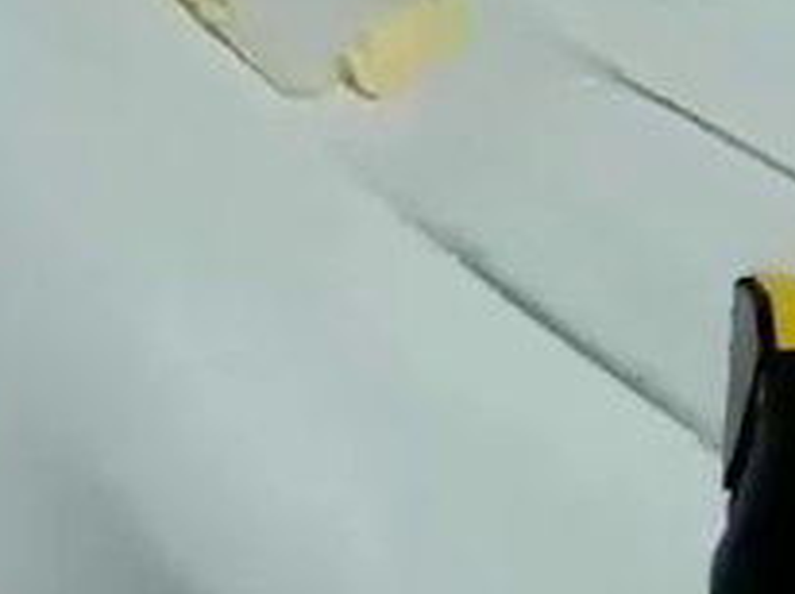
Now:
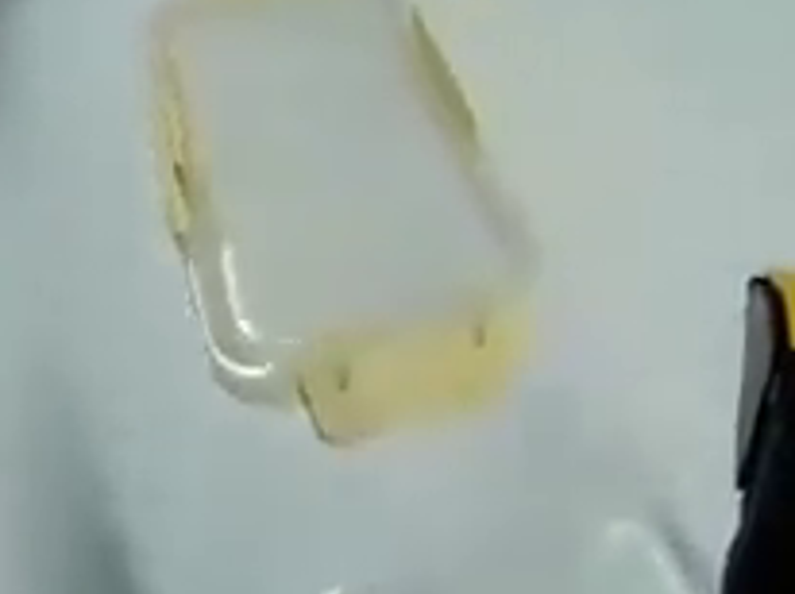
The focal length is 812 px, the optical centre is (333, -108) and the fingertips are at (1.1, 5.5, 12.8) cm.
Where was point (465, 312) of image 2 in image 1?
out of view
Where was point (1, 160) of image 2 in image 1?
[53, 45]
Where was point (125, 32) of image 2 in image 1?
out of view
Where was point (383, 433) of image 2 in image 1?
[405, 77]
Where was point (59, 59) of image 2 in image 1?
out of view
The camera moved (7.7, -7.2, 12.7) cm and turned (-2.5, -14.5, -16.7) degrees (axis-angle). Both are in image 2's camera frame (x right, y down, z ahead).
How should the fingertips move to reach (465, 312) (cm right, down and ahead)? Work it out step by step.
In image 1: out of view, so can't triangulate
Depth ≈ 22.6 cm
Right of the camera ≈ 4.1 cm
Down from the camera ≈ 13.1 cm
Offset = (right, down, depth) - fingertips = (4.1, 13.1, 22.6) - (1.1, 5.5, 12.8) = (3.0, 7.6, 9.8) cm
Between the fingers? no
